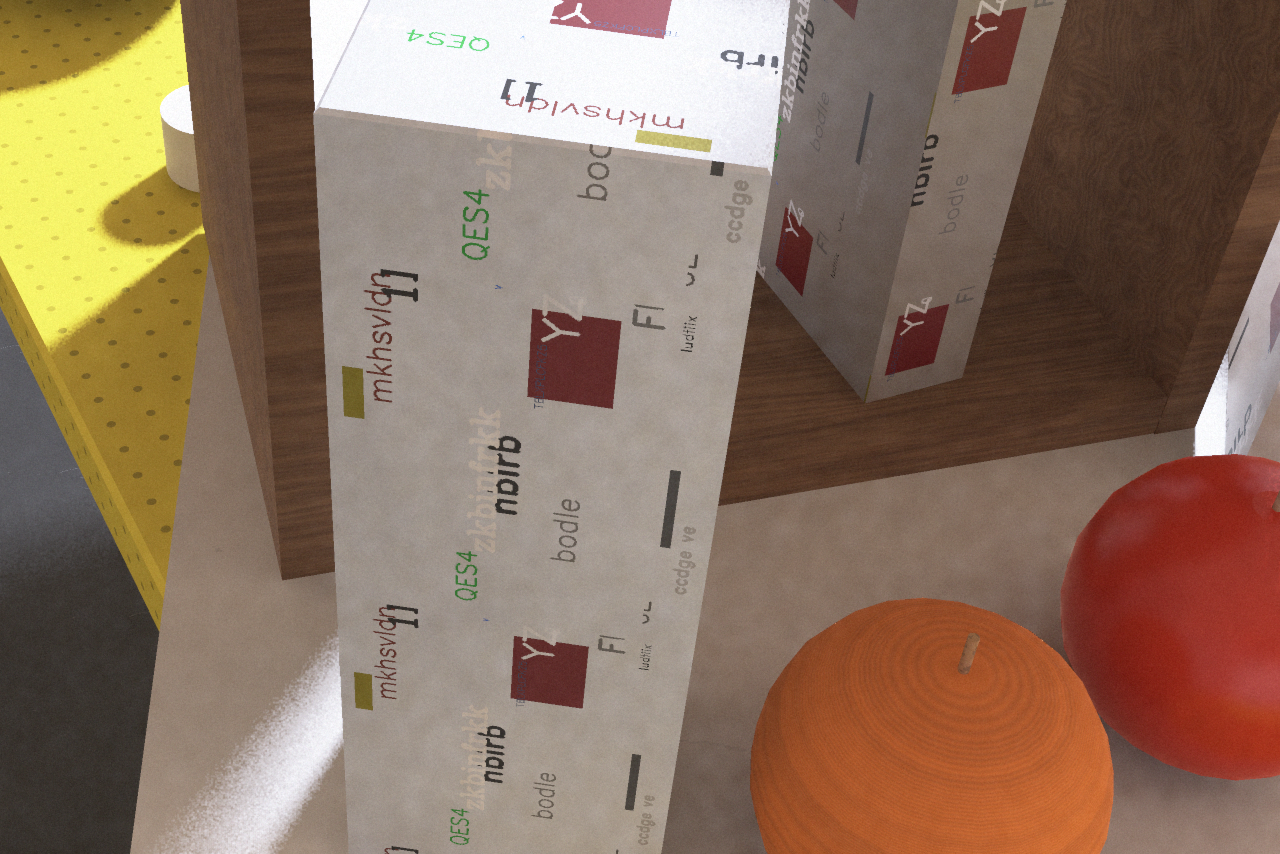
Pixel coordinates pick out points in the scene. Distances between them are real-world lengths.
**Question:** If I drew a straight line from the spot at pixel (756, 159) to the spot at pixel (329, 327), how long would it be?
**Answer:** 0.079 m

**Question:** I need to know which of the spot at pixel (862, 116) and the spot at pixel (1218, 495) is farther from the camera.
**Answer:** The spot at pixel (862, 116)

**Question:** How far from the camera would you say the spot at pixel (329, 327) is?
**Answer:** 0.290 m

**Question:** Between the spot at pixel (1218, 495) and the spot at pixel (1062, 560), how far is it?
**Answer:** 0.086 m

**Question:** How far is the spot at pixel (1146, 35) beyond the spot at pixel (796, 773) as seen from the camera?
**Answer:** 0.146 m

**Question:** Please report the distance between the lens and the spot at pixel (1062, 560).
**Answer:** 0.486 m

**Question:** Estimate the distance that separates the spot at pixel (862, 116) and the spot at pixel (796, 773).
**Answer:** 0.194 m

